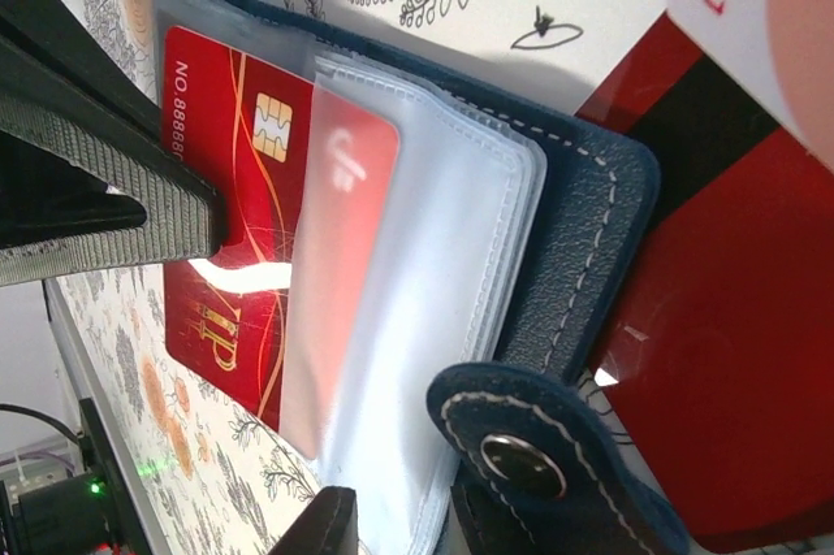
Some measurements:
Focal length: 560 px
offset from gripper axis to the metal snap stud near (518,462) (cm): 1.4 to the right; 2.2 up
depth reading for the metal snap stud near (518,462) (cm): 7.5
